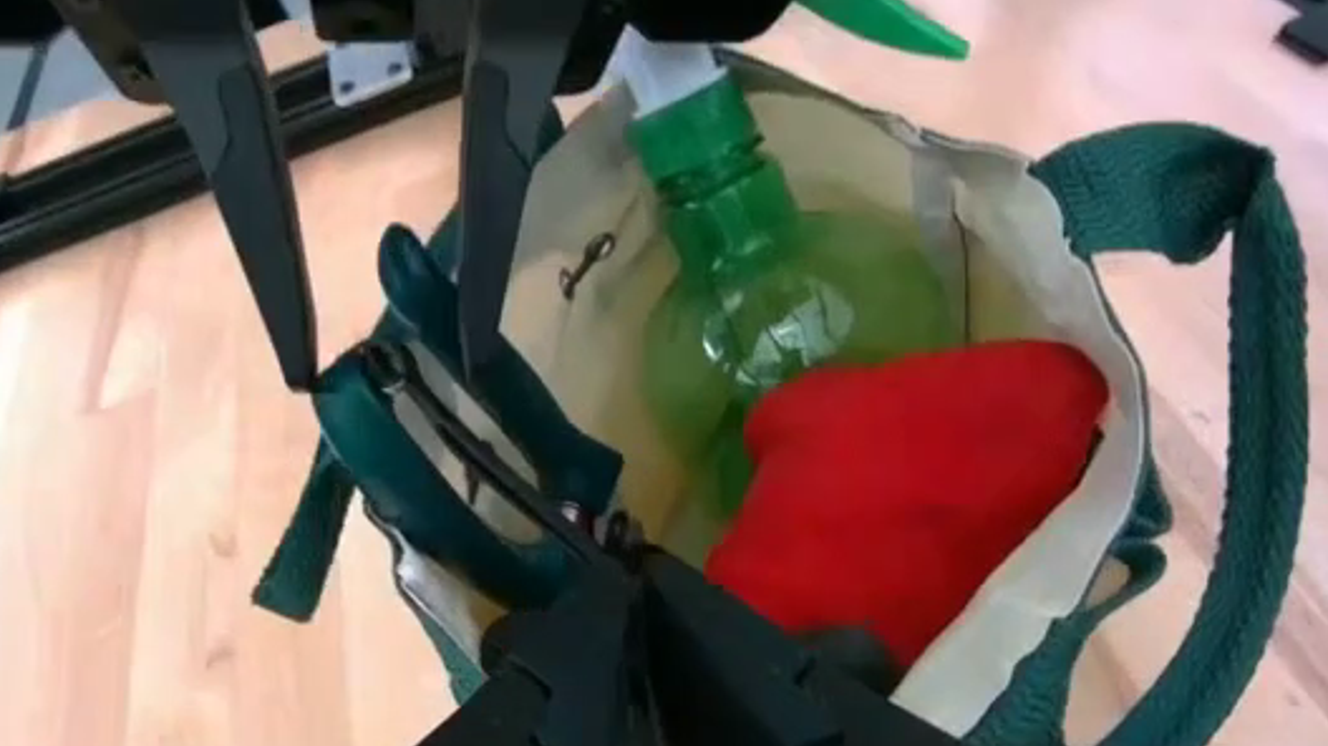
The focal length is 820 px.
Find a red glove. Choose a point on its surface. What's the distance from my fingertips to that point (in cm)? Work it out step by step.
Where the fingertips would meet: at (624, 584), depth ≈ 11.0 cm
Red glove: at (921, 454), depth ≈ 15.4 cm
Ahead = object depth - fingertip depth = 15.4 - 11.0 = 4.4 cm
Right of the fingertips ≈ 6.0 cm
Down from the fingertips ≈ -1.7 cm
Distance = sqrt(ahead^2 + right^2 + down^2) = sqrt(4.4^2 + 6.0^2 + (-1.7)^2) = 7.6 cm
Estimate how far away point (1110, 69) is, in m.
0.368
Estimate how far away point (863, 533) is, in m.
0.152
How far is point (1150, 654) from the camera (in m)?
0.238
